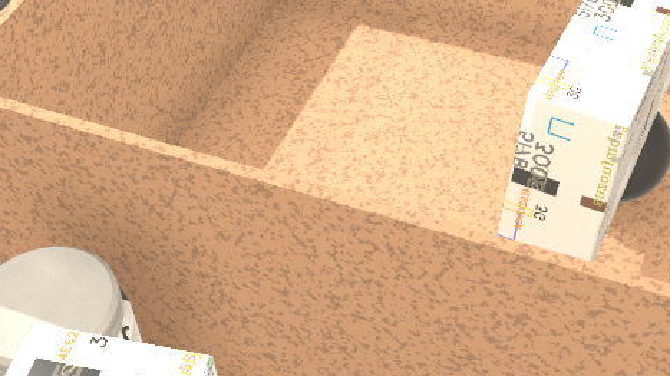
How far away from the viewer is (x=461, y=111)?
0.702 meters

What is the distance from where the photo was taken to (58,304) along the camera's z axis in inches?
18.59

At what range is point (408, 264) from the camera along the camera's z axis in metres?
0.443

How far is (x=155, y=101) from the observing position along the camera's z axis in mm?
662

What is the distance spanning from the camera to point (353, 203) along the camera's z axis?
17.06 inches

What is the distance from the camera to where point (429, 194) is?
66.0 cm

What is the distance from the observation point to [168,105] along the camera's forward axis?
2.222 ft

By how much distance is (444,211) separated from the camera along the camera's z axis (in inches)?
25.61
